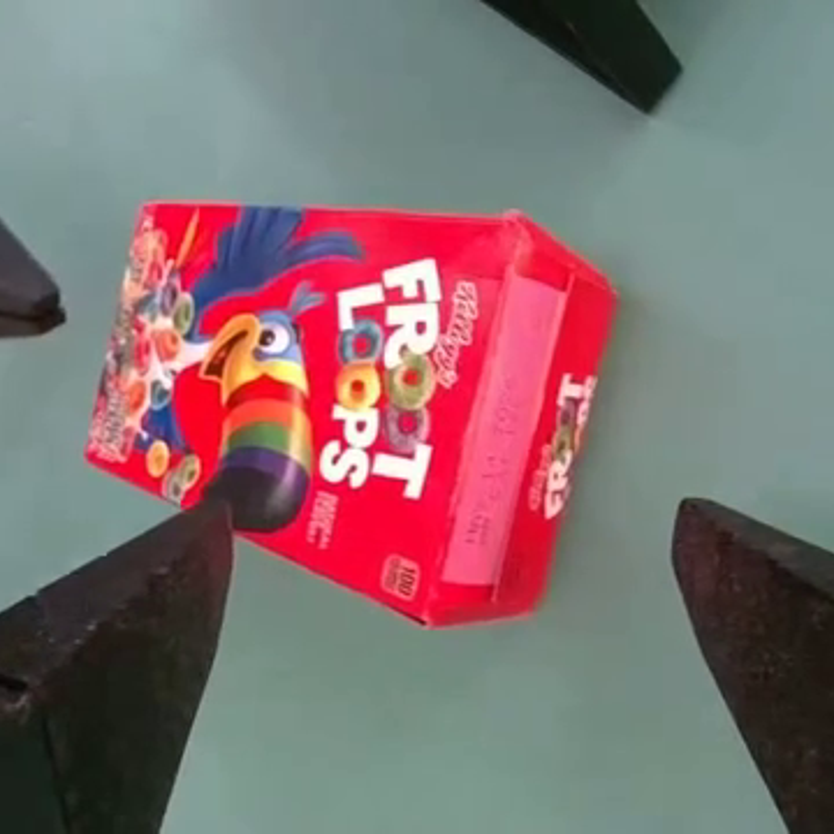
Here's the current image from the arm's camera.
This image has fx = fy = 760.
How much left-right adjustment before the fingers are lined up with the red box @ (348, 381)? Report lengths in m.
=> 0.020m to the left.
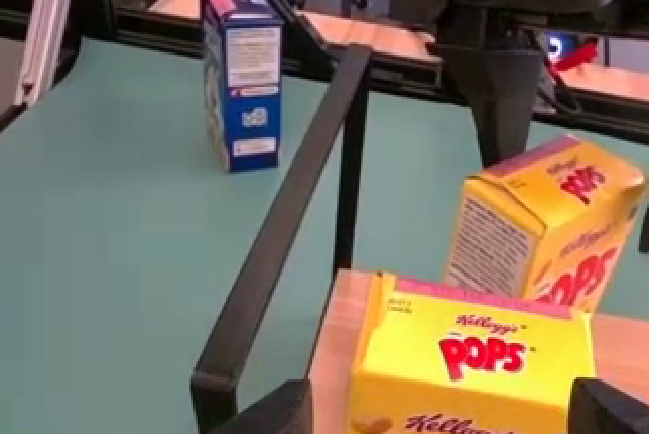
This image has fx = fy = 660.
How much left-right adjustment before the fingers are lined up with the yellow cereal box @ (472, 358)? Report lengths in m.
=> 0.011m to the right.
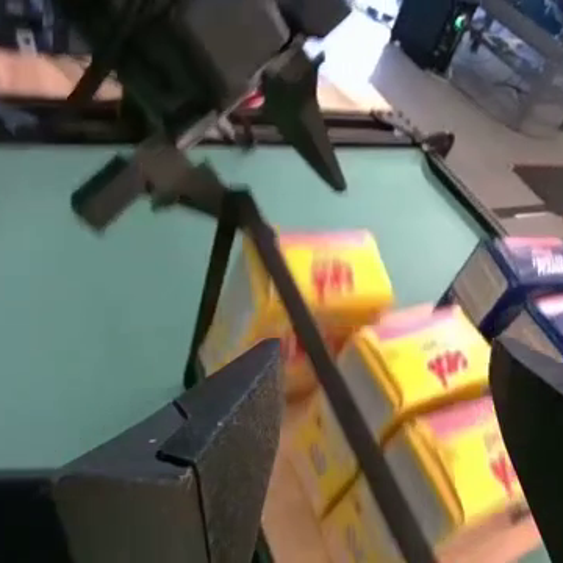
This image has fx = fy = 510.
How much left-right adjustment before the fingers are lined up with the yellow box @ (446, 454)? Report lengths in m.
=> 0.026m to the right.
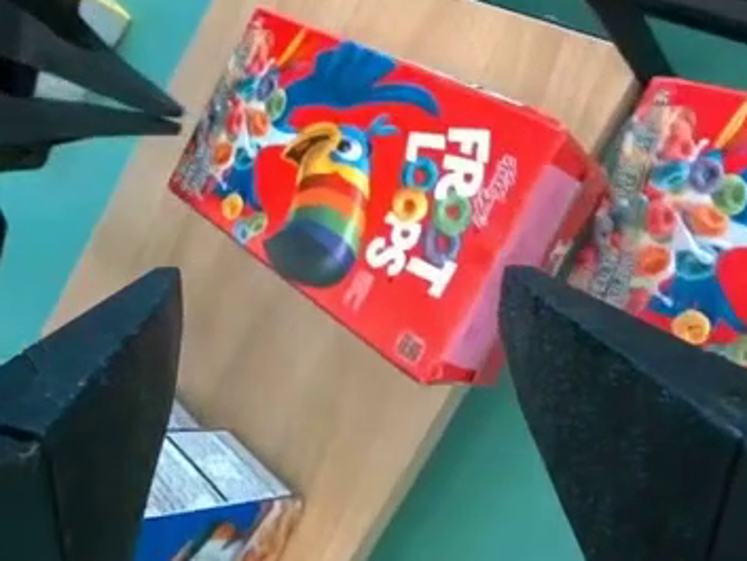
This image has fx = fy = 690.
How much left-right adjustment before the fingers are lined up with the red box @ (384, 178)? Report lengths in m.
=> 0.015m to the right.
